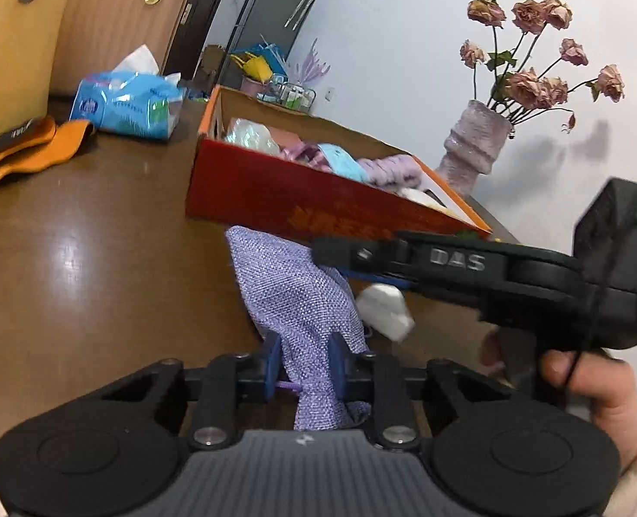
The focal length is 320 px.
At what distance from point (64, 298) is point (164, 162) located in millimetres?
207

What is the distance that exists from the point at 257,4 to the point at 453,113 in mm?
2326

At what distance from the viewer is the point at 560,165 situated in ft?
2.16

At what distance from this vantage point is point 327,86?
74.10 inches

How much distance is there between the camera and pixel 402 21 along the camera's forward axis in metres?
1.27

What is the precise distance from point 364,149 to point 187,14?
4529 millimetres

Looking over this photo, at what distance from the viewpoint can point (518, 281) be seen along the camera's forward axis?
10.8 centimetres

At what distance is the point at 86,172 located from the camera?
23.6cm

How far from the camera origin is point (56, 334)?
0.13 meters

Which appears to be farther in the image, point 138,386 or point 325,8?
point 325,8

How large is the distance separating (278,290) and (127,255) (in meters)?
0.11

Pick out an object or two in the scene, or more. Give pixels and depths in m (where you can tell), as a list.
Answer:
- lilac woven pouch (295, 293): 0.162 m
- orange strap (26, 155)
- red cardboard box (264, 189): 0.250 m
- blue tissue pack (128, 105): 0.293 m

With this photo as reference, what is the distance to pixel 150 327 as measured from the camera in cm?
16.0

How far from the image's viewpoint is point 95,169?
0.25m

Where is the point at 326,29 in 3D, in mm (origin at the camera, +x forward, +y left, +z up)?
(1998, -74, 1724)

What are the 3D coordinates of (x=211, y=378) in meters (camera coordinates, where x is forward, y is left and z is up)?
(0.084, 0.030, -0.034)

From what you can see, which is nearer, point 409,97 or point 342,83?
point 409,97

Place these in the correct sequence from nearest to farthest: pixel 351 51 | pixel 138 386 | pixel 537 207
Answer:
pixel 138 386 → pixel 537 207 → pixel 351 51
